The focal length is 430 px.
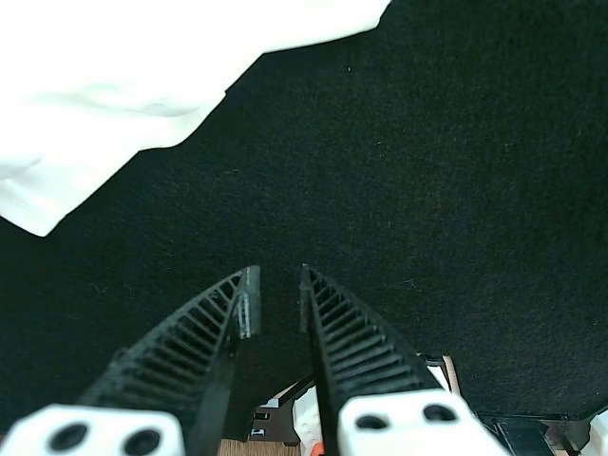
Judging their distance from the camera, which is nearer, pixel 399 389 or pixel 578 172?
pixel 399 389

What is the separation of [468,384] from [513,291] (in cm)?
8.4

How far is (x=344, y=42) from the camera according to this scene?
19.6 centimetres

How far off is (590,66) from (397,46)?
0.313 ft

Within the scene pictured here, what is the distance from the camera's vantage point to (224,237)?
239 millimetres

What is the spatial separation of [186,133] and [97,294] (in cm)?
11.9

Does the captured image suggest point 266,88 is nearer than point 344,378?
No

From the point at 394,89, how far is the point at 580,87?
0.302 ft

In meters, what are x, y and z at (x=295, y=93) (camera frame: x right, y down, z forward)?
(0.001, -0.061, 0.207)

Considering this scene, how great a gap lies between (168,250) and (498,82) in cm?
18.9

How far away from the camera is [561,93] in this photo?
212mm

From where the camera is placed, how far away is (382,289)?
0.872 ft

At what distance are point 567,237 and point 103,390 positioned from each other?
0.26m

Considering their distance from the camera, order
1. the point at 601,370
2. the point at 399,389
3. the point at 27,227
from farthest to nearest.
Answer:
the point at 601,370 > the point at 27,227 > the point at 399,389

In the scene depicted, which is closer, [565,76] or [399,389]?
[399,389]

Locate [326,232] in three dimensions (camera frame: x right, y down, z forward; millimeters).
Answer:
(18, 6, 244)

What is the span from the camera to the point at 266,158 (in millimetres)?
220

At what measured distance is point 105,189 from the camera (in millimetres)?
220

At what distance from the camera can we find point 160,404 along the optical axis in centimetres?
8.1

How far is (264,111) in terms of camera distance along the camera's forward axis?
0.687 ft

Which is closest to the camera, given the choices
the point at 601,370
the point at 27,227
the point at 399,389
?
the point at 399,389

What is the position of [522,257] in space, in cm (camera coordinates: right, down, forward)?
(13.8, 2.2, 26.2)

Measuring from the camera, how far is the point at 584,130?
22.2cm
